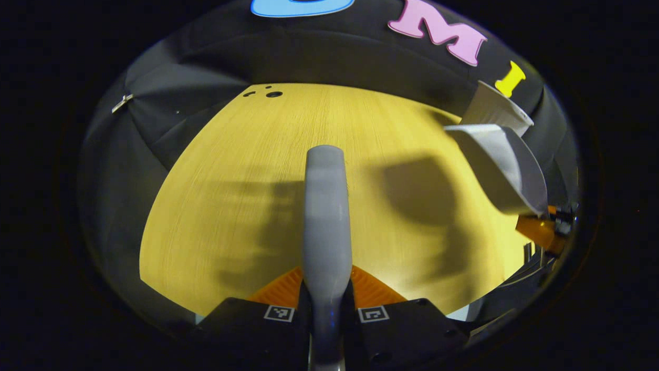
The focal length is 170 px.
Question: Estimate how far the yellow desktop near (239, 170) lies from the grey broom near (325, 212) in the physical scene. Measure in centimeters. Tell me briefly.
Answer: Approximately 21 centimetres.

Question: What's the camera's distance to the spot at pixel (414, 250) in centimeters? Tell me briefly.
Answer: About 20 centimetres.

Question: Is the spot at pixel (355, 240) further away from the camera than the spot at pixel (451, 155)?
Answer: no

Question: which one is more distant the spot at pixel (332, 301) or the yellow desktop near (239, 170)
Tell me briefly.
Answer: I'd go with the yellow desktop near (239, 170).

